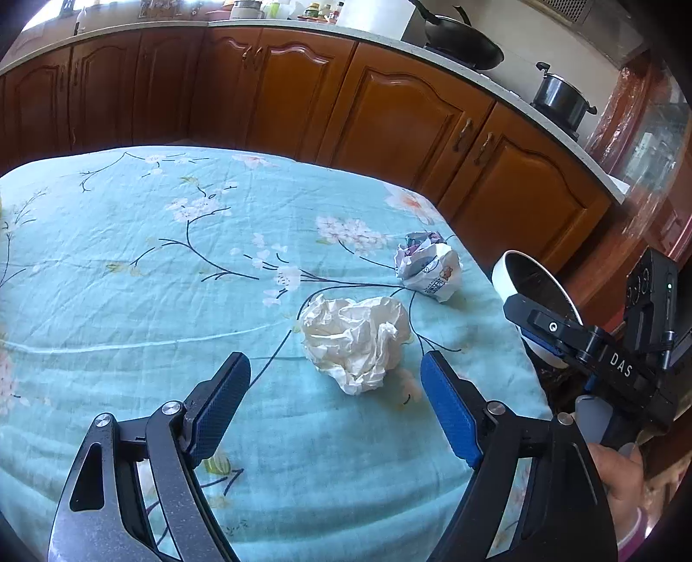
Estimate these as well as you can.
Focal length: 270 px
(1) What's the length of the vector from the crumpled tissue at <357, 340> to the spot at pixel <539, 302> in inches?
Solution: roughly 17.2 in
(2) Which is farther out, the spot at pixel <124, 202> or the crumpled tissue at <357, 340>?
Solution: the spot at pixel <124, 202>
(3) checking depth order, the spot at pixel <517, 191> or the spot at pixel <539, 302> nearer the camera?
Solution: the spot at pixel <539, 302>
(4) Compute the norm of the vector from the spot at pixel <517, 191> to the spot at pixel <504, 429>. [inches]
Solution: roughly 30.7 in
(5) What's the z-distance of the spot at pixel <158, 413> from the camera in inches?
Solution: roughly 2.6 in
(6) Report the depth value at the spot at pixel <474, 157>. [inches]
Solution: roughly 24.4 in
